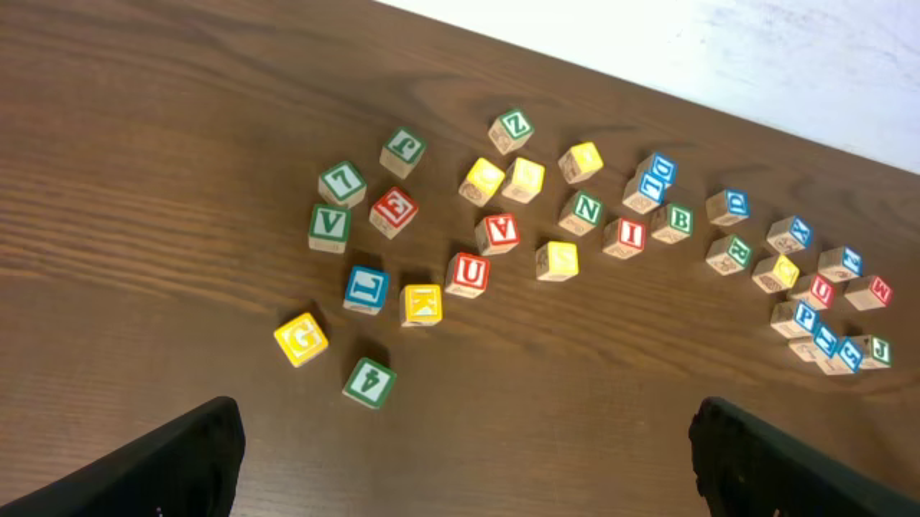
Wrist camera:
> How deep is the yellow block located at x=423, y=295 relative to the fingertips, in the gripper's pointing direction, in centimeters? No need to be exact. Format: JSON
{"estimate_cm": 27}
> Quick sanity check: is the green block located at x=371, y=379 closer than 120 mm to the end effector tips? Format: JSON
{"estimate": false}
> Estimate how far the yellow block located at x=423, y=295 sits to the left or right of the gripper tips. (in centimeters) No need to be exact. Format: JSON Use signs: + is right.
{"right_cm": -3}
